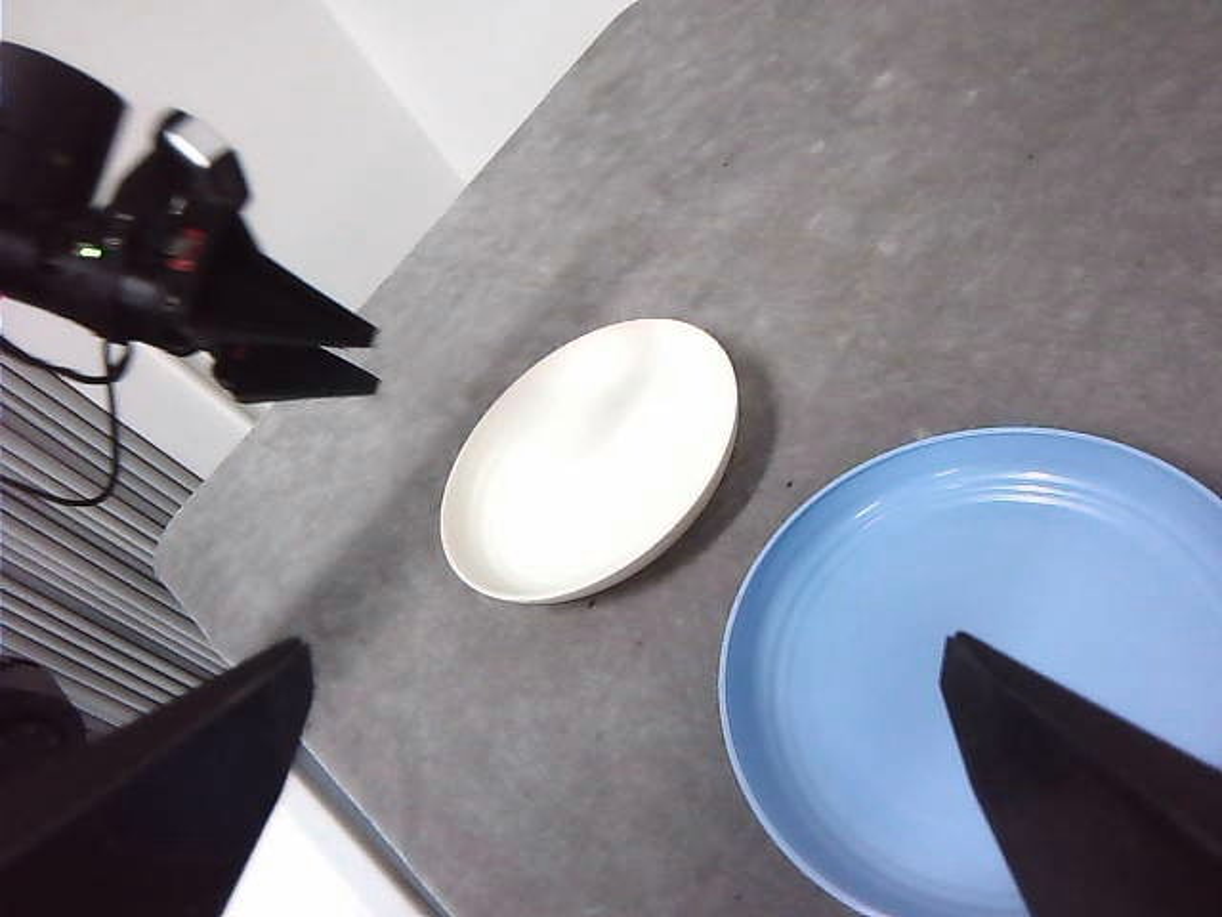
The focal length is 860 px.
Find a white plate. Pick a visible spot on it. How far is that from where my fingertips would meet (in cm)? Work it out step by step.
Where the fingertips would meet: at (633, 663), depth ≈ 12.3 cm
White plate: at (592, 459), depth ≈ 51.9 cm
Ahead = object depth − fingertip depth = 51.9 − 12.3 = 39.6 cm
Right of the fingertips ≈ -2.1 cm
Down from the fingertips ≈ -2.8 cm
Total distance = √(ahead² + right² + down²) = √(39.6² + (-2.1)² + (-2.8)²) = 39.8 cm
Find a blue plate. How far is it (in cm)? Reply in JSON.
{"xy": [1032, 574], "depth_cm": 34.0}
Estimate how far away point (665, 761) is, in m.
0.380
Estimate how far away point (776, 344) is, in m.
0.500
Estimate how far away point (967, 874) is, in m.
0.292
